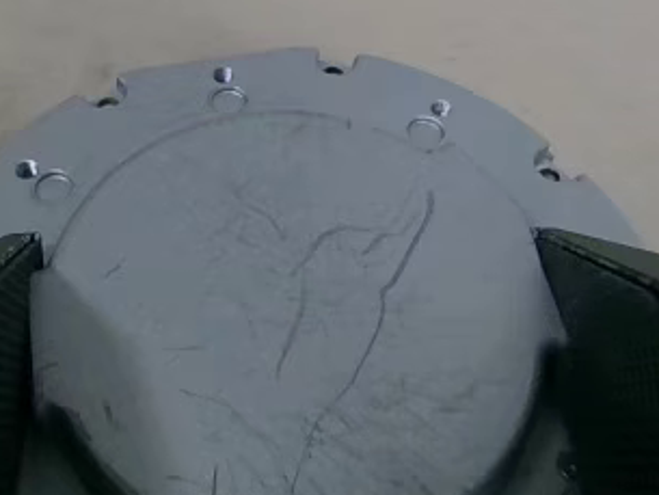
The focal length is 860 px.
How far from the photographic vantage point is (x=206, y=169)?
0.102m

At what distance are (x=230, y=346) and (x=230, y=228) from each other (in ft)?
0.049

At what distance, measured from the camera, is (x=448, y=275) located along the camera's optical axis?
0.098 metres

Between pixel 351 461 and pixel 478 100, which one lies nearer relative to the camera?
pixel 351 461

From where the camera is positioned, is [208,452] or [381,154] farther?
[381,154]

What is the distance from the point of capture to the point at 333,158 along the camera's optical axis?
0.105 metres

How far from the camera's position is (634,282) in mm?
84

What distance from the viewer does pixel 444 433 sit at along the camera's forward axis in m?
0.088

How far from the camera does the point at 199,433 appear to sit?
84mm

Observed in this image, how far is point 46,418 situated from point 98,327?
0.011 meters

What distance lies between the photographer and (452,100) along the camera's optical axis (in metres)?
0.118

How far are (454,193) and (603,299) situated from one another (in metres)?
0.023

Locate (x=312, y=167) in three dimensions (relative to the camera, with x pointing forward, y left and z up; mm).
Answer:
(104, 2, 10)

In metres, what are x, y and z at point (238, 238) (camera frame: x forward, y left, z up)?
(0.097, 0.010, 0.001)

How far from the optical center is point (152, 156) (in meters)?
0.103

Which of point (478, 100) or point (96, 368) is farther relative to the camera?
point (478, 100)

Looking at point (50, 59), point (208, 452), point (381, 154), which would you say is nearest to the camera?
point (208, 452)

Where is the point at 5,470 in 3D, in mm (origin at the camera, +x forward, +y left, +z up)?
(79, 31, -21)

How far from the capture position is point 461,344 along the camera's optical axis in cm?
9.3

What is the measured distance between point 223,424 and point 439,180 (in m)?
0.040

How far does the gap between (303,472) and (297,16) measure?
0.367 ft

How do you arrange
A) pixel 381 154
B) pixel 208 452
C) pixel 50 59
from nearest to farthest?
pixel 208 452
pixel 381 154
pixel 50 59
